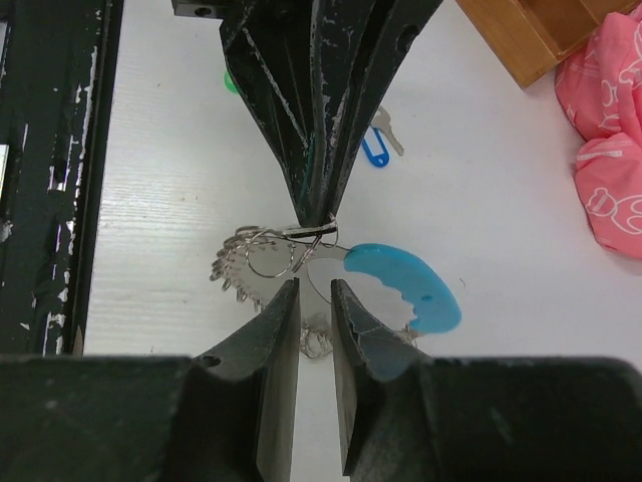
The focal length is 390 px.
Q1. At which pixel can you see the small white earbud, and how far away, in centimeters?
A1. I don't see the small white earbud anywhere in the frame.

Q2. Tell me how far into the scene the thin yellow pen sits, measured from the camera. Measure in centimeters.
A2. I can't find the thin yellow pen in this picture.

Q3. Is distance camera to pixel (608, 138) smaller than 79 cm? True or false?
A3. true

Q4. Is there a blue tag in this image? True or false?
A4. true

